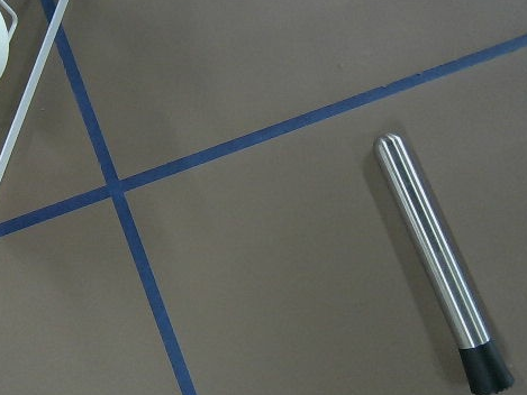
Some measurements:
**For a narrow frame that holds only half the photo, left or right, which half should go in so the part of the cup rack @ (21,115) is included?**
left

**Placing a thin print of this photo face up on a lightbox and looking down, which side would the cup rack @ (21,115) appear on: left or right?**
left

